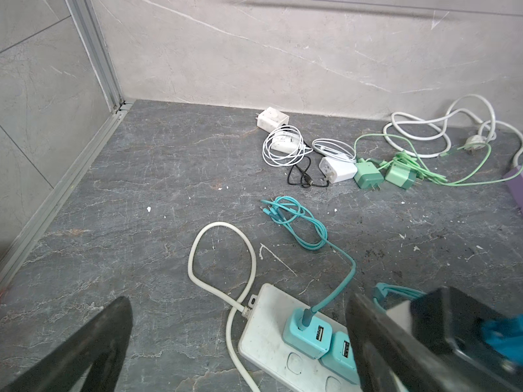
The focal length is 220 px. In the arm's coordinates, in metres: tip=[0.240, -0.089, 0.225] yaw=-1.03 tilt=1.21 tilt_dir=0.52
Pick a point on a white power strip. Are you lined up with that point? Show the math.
White power strip: at (299, 372)
Spot straight below the gripper: (229, 368)
Error right in the picture ≈ 0.074 m
Error up in the picture ≈ -0.006 m
Picture right, in the arm's axes = (cos(yaw), sin(yaw)) = (cos(-1.03), sin(-1.03)) = (0.515, -0.857)
Picture up, in the arm's axes = (-sin(yaw), cos(yaw)) = (0.857, 0.515)
Move = error right × picture right + error up × picture up = 0.074 × (0.515, -0.857) + (-0.006) × (0.857, 0.515) = (0.033, -0.067) m
Target = tip + move = (0.240, -0.089) + (0.033, -0.067) = (0.273, -0.156) m
Distance to move = √(0.033² + (-0.067)²) = 0.075 m
Lined up (within 0.02 m)? 0.075 ≥ 0.02, so no
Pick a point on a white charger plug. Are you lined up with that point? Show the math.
White charger plug: at (339, 170)
Spot straight below the gripper: (229, 368)
Error right in the picture ≈ 0.204 m
Error up in the picture ≈ 0.275 m
Picture right, in the arm's axes = (cos(yaw), sin(yaw)) = (cos(-1.03), sin(-1.03)) = (0.515, -0.857)
Picture up, in the arm's axes = (-sin(yaw), cos(yaw)) = (0.857, 0.515)
Move = error right × picture right + error up × picture up = 0.204 × (0.515, -0.857) + 0.275 × (0.857, 0.515) = (0.341, -0.033) m
Target = tip + move = (0.240, -0.089) + (0.341, -0.033) = (0.581, -0.122) m
Distance to move = √(0.341² + (-0.033)²) = 0.343 m
Lined up (within 0.02 m)? 0.343 ≥ 0.02, so no
